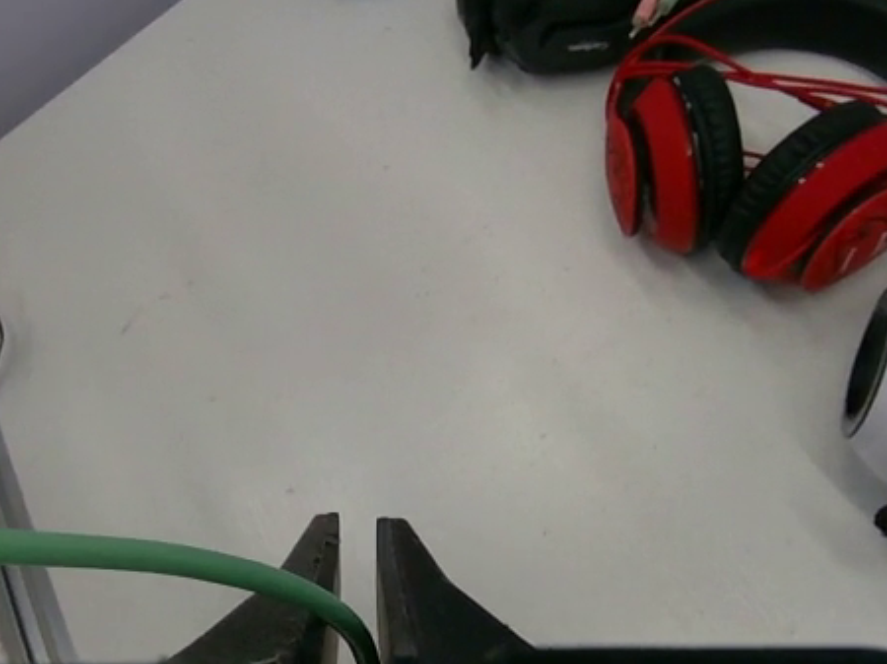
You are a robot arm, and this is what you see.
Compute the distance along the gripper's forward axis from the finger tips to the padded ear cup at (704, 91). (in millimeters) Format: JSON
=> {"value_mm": 262}
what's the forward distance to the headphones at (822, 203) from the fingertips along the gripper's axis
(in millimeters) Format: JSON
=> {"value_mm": 201}
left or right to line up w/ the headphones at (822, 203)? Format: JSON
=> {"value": "right"}
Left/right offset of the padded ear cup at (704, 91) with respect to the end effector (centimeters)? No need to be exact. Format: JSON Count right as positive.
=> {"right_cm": 16}
